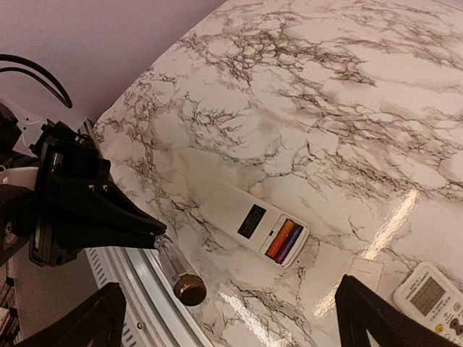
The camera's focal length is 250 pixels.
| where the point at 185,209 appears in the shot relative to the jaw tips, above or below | above |
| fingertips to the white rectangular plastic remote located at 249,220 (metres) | 0.178 |
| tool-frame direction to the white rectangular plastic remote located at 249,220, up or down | down |
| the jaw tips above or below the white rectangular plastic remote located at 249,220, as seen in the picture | below |
